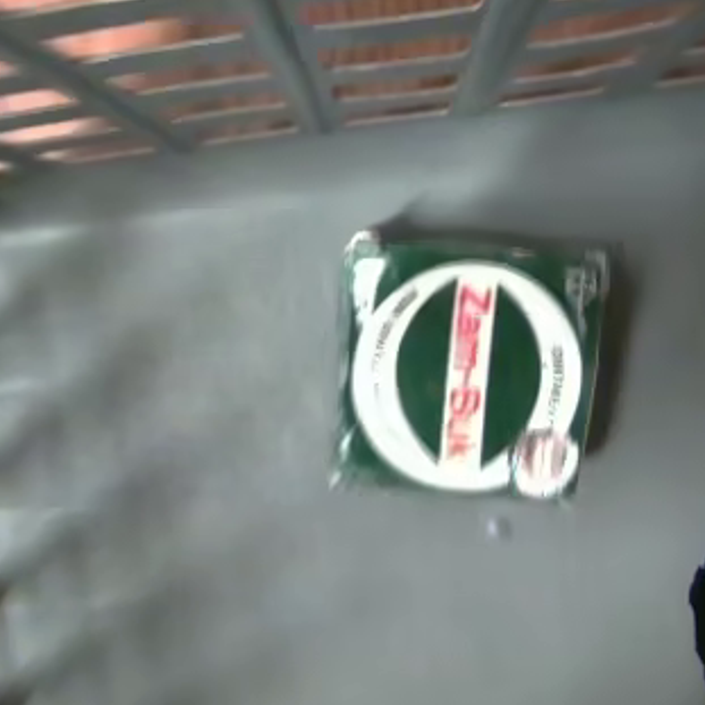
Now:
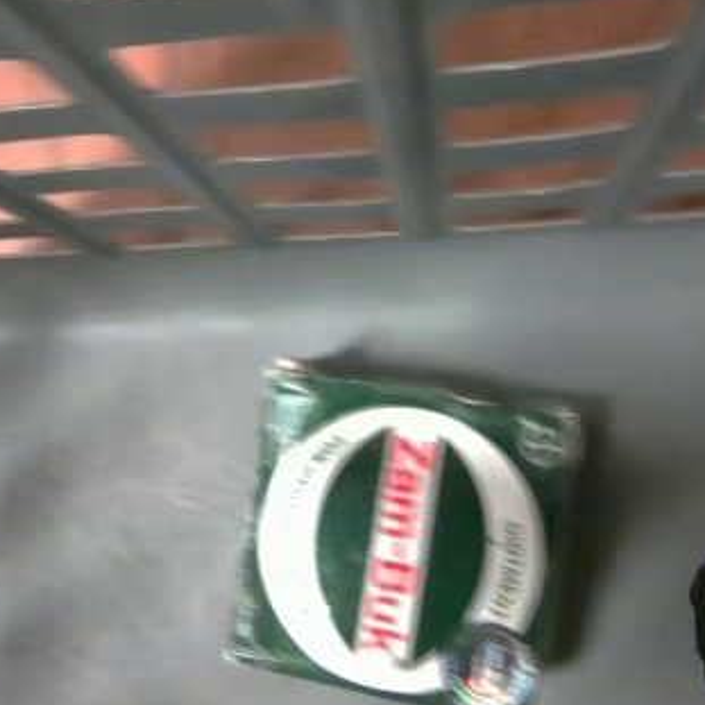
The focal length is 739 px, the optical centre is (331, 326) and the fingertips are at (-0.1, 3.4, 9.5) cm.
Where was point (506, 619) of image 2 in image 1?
[554, 424]
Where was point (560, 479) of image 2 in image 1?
[591, 310]
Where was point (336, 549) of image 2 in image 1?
[415, 383]
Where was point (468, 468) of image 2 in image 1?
[520, 307]
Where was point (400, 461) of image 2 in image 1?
[463, 307]
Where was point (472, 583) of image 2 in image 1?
[532, 400]
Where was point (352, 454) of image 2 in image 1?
[423, 305]
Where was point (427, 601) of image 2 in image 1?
[489, 416]
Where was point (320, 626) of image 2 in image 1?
[408, 446]
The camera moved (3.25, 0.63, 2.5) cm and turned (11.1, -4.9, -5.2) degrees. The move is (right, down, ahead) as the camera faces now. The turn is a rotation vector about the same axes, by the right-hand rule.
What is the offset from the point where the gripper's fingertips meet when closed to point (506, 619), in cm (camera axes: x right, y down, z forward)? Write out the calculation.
In image 1: (554, 424)
Lens distortion: small
Without the rotation = (554, 424) rotated by (-11.1, 4.9, 5.2) degrees = (621, 606)
Shift in x = 621 - 506 = 115 px
Pixels from centre = 621 - 331 = 290 px
Depth = (focal length * move right - pixels from centre * move ahead) / shift = (739 * 3.25 - 290 * 2.5) / 115 = (2401.75 - 725) / 115 = 1676.75 / 115 = 14.6 cm
Right of the camera = (x - centre x) * depth / focal length = (506 - 331) * 14.6 / 739 = 3.5 cm
Down from the camera = (y - centre y) * depth / focal length = (619 - 326) * 14.6 / 739 = 5.8 cm
Offset = (right, down, depth) - fingertips = (3.5, 5.8, 14.6) - (-0.1, 3.4, 9.5) = (3.6, 2.4, 5.1) cm
Between the fingers? no
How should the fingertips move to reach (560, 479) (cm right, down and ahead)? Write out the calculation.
In image 1: (591, 310)
Lens distortion: small
Without the rotation = (591, 310) rotated by (-11.1, 4.9, 5.2) degrees = (664, 484)
Shift in x = 664 - 560 = 104 px
Pixels from centre = 664 - 331 = 333 px
Depth = (focal length * move right - pixels from centre * move ahead) / shift = (739 * 3.25 - 333 * 2.5) / 104 = (2401.75 - 832.5) / 104 = 1569.25 / 104 = 15.1 cm
Right of the camera = (x - centre x) * depth / focal length = (560 - 331) * 15.1 / 739 = 4.7 cm
Down from the camera = (y - centre y) * depth / focal length = (479 - 326) * 15.1 / 739 = 3.1 cm
Offset = (right, down, depth) - fingertips = (4.7, 3.1, 15.1) - (-0.1, 3.4, 9.5) = (4.8, -0.3, 5.6) cm
Between the fingers? no
